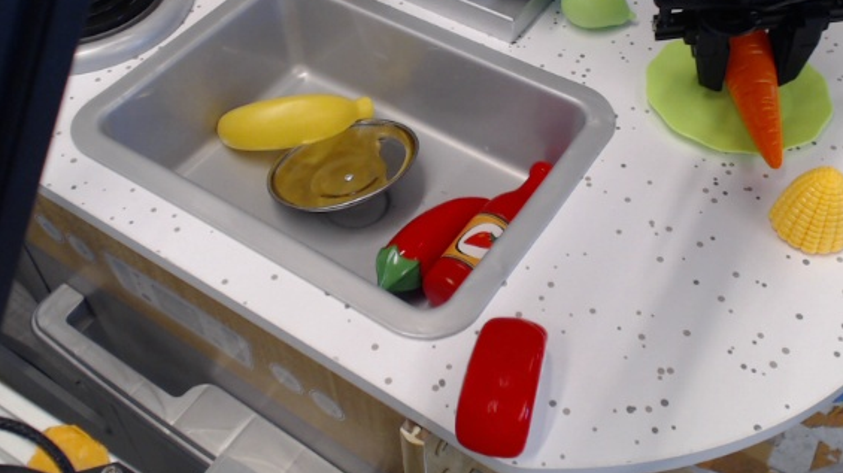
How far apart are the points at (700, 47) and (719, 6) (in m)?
0.025
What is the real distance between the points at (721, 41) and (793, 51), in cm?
4.1
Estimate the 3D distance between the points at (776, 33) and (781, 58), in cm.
1.4
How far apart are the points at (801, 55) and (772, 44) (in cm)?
3.1
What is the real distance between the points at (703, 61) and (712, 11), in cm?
2.9
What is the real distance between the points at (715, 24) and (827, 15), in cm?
5.5
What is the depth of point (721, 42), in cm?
45.4
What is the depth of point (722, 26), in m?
0.453
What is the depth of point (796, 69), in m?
0.478
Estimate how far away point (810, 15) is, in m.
0.448
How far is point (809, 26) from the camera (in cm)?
44.8
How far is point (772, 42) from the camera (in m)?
0.497
